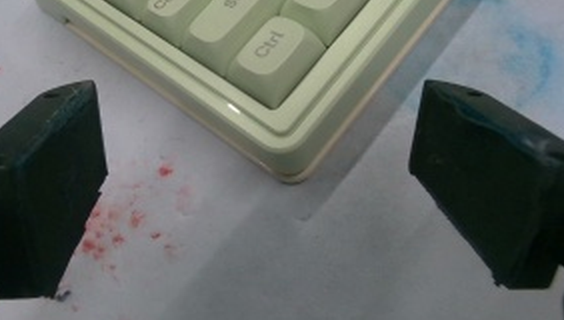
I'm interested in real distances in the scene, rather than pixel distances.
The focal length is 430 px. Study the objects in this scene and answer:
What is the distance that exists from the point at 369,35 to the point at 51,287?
3.77 inches

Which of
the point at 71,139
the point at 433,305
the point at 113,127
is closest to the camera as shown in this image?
the point at 71,139

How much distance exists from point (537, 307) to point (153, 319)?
96 millimetres

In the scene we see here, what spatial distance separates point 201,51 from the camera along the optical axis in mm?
118

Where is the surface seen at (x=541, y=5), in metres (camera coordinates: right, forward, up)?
(0.076, 0.134, 0.046)

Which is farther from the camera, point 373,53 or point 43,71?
point 43,71

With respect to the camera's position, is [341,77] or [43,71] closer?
[341,77]

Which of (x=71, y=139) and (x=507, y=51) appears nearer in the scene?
(x=71, y=139)

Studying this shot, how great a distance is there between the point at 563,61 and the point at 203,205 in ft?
0.359

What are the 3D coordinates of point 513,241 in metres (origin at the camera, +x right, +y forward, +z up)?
(0.040, 0.081, -0.014)

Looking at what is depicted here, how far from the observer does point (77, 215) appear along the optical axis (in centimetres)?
8.4

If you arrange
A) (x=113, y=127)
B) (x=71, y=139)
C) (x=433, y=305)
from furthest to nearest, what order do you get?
(x=113, y=127)
(x=433, y=305)
(x=71, y=139)

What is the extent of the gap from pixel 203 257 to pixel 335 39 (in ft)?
0.236

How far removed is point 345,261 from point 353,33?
61 mm

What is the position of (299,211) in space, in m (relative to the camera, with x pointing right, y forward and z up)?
(0.004, 0.125, -0.014)

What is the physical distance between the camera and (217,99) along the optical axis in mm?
118

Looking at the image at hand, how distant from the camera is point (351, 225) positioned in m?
0.121

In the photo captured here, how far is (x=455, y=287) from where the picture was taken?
0.111 meters

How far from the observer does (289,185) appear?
0.421ft

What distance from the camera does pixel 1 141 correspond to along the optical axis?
7.1cm

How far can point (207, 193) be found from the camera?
5.20 inches

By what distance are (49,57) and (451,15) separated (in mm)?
152

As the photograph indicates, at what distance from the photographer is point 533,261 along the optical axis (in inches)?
3.16
